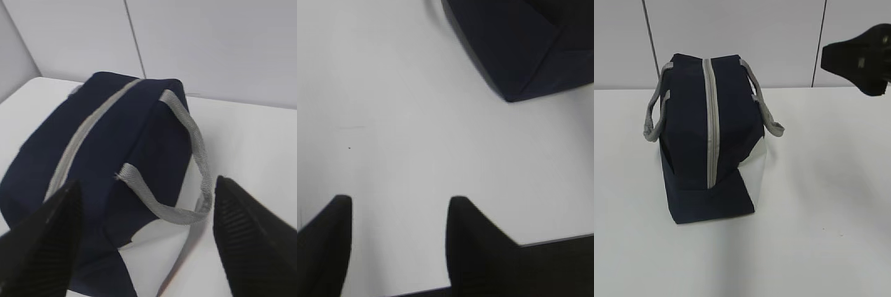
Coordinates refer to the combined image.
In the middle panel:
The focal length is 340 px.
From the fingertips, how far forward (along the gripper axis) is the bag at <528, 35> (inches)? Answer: 10.6 in
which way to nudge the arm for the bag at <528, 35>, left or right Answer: Right
